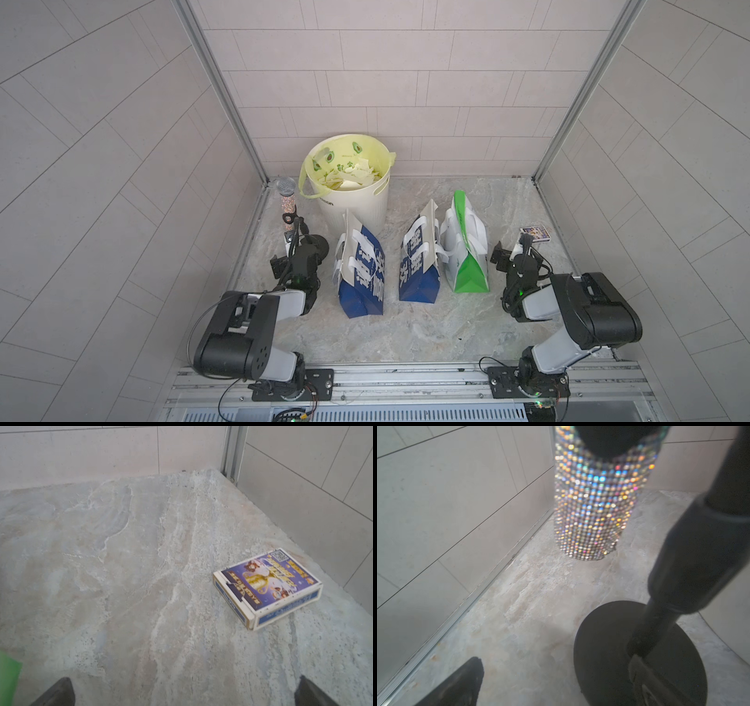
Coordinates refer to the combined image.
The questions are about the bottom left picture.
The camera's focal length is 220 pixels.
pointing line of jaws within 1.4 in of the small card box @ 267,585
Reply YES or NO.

NO

